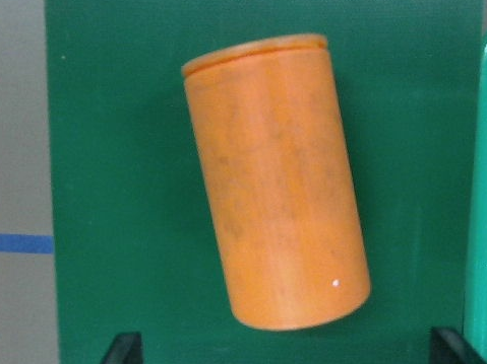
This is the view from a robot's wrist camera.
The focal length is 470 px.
Determine how far the end effector tips are from the orange cylinder at pixel (276, 182). Measure in cm. Round it. Spell it out. six centimetres
